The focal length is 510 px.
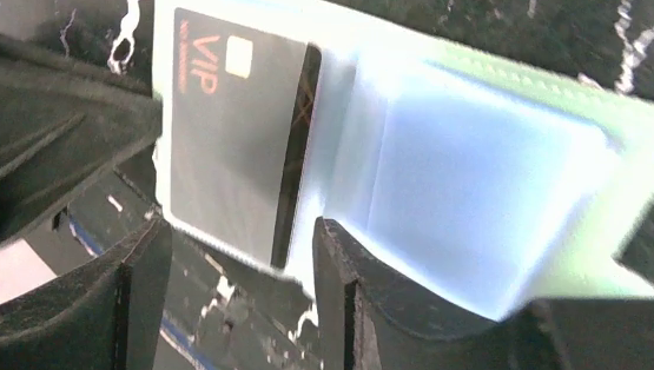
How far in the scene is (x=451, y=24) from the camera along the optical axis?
0.14 m

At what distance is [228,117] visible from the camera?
6.58 inches

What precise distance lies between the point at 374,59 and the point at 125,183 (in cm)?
15.7

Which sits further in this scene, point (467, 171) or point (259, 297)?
point (259, 297)

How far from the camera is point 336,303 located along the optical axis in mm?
106

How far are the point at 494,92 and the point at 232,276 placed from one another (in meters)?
0.14

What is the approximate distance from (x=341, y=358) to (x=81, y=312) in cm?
5.0

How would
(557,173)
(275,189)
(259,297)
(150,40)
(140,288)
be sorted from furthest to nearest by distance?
(259,297), (150,40), (275,189), (557,173), (140,288)

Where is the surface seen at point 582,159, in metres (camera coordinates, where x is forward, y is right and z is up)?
(0.128, 0.060, 0.006)

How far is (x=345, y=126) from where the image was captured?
15.5 centimetres

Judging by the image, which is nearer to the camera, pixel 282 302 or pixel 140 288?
pixel 140 288

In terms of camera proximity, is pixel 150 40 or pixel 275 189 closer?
pixel 275 189

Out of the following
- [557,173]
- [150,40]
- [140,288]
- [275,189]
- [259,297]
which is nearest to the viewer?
[140,288]

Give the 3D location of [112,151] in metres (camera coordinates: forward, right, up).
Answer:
(0.181, -0.080, 0.012)

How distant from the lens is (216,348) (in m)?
0.26

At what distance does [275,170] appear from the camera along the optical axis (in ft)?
0.55

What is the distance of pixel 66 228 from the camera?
29.4cm

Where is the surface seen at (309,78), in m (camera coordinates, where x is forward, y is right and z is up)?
(0.149, -0.005, 0.031)

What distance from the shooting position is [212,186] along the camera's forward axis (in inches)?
7.21

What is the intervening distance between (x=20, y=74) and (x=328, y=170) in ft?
0.33

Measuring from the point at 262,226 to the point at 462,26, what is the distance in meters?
0.09

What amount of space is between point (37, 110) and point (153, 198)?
0.09 metres

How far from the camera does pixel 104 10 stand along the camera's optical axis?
203 millimetres
